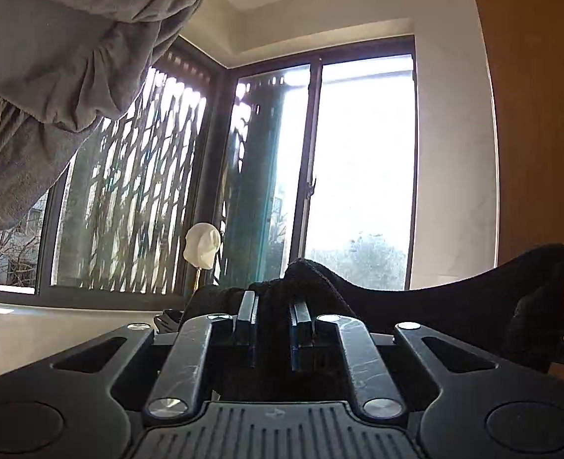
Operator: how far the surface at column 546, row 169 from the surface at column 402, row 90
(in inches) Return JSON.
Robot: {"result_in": 40.3}
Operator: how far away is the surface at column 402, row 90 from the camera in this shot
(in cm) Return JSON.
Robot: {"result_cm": 140.9}
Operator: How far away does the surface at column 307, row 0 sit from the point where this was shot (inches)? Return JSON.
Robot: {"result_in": 59.9}
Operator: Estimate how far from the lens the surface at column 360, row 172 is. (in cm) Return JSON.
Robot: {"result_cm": 144.8}
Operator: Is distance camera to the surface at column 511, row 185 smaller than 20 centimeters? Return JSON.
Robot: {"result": false}
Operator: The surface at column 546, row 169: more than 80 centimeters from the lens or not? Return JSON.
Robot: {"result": false}
